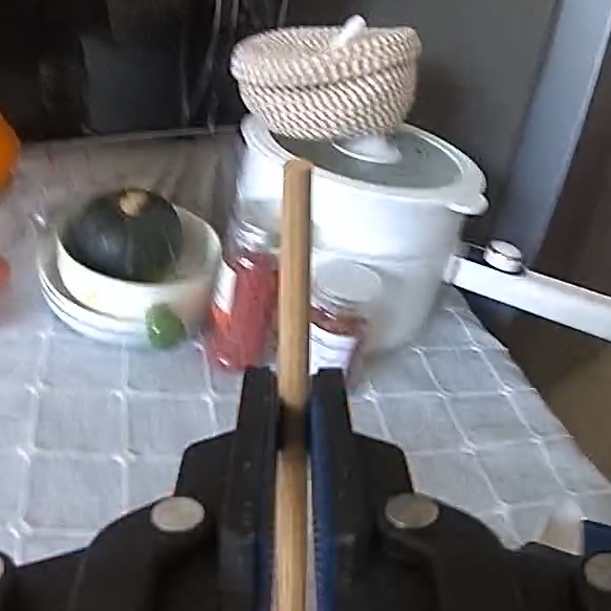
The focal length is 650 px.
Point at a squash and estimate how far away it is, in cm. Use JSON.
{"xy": [124, 235], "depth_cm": 54.1}
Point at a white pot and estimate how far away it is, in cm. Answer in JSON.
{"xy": [392, 202], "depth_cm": 52.0}
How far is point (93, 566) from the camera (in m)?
0.066
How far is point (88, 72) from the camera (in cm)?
61.2
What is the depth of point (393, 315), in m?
0.587
